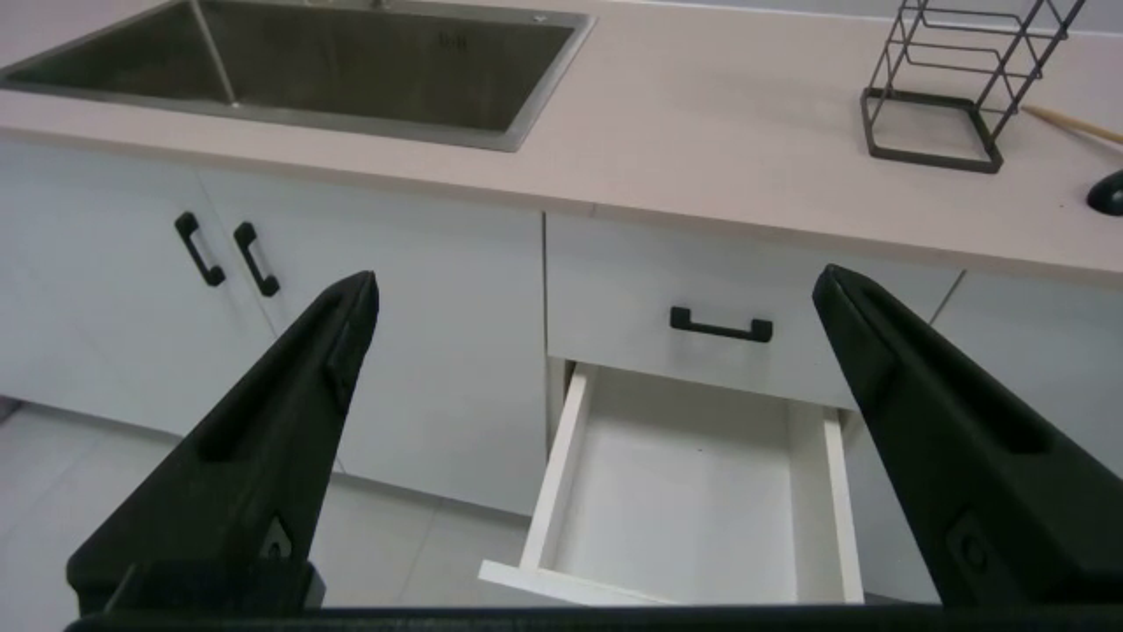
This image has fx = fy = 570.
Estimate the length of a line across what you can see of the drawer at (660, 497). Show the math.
Actual span ≈ 32.6 cm
Endpoints: (544, 477), (852, 531)
Span in pixels = √((852 − 544)² + (531 − 477)²) = 313 px
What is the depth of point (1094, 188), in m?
0.516
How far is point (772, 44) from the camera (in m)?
0.810
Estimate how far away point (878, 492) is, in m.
0.736
